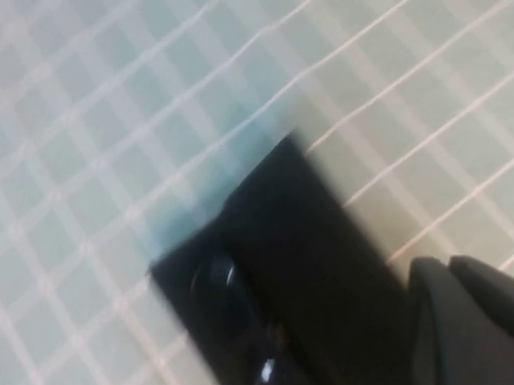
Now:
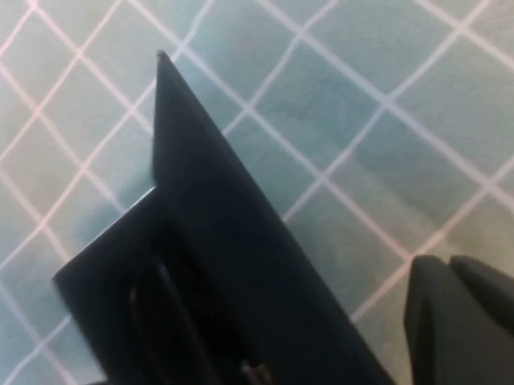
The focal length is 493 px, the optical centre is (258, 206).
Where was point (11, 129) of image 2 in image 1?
[124, 135]
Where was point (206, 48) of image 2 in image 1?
[283, 114]
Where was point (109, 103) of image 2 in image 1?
[208, 134]
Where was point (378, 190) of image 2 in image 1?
[381, 220]
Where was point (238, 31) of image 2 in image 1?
[306, 109]
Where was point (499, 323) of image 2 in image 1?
on the gripper
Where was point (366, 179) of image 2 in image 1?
[376, 212]
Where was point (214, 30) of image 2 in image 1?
[290, 104]
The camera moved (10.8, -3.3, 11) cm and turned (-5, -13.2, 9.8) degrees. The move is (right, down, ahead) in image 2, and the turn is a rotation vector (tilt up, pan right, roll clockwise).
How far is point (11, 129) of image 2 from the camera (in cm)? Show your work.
In image 1: (124, 135)
Lens distortion: small
With the camera's turn undone = (124, 135) rotated by (5, 13.2, -9.8) degrees = (226, 108)
Disparity in x = 226 - 11 = 215 px
Pixels from centre = 226 - 258 = -32 px
Depth = (focal length × move right - pixels from centre × move ahead) / disparity = (493 × 10.8 - (-32) × 11) / 215 = (5324.4 - (-352)) / 215 = 5676.4 / 215 = 26.4 cm
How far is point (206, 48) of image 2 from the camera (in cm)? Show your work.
In image 1: (283, 114)
Lens distortion: small
With the camera's turn undone = (283, 114) rotated by (5, 13.2, -9.8) degrees = (380, 51)
Disparity in x = 380 - 206 = 174 px
Pixels from centre = 380 - 258 = 122 px
Depth = (focal length × move right - pixels from centre × move ahead) / disparity = (493 × 10.8 - 122 × 11) / 174 = (5324.4 - 1342) / 174 = 3982.4 / 174 = 22.9 cm
